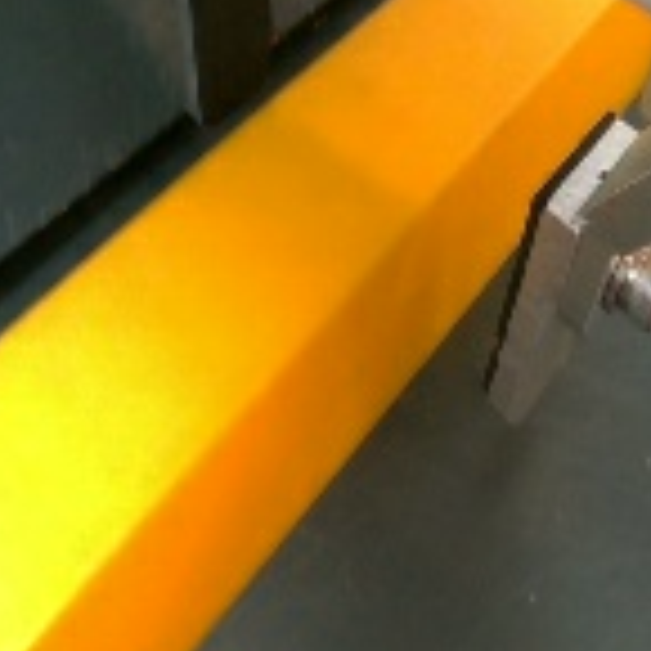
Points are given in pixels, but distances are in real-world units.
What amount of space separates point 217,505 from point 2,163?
0.091 metres

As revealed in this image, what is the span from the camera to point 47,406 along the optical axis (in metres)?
0.103

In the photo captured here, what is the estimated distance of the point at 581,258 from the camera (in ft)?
0.367

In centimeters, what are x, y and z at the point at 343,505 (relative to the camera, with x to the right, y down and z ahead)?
(0.3, 2.6, 13.5)

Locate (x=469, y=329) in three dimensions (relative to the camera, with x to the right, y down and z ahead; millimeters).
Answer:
(32, 1, 156)

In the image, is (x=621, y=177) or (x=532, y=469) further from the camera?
(x=532, y=469)

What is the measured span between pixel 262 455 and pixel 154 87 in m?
0.097

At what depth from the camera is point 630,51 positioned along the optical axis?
0.575 ft

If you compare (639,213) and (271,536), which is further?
(271,536)

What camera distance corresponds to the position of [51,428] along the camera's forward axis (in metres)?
0.101

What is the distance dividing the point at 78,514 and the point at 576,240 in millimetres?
80

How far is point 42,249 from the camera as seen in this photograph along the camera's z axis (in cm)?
17.2

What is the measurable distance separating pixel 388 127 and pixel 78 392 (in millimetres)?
67

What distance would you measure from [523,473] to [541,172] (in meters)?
0.054

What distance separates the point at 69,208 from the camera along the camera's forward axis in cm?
17.9

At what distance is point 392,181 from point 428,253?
1.3 cm

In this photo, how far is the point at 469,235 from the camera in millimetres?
143

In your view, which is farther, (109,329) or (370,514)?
(370,514)

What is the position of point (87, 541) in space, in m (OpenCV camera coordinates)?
(-0.032, 0.022, 0.092)

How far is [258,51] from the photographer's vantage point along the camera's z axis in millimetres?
143

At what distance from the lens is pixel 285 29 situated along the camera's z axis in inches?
8.01
